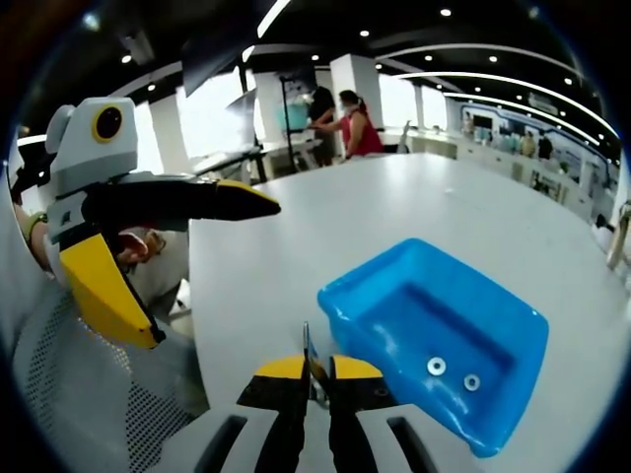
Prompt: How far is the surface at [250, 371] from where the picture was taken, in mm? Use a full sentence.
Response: Seen from the camera, the surface at [250, 371] lies at a depth of 154 mm.

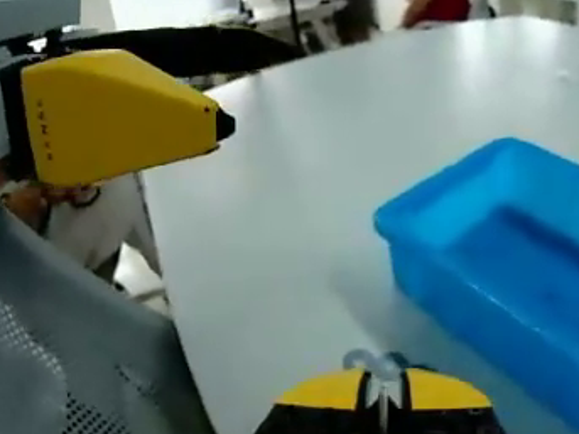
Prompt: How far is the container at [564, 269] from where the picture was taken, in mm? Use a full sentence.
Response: Seen from the camera, the container at [564, 269] lies at a depth of 163 mm.

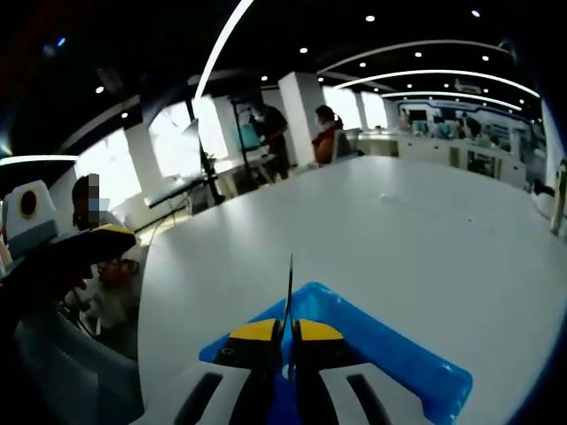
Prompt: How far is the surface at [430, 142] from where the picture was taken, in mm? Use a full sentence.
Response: Seen from the camera, the surface at [430, 142] lies at a depth of 1562 mm.

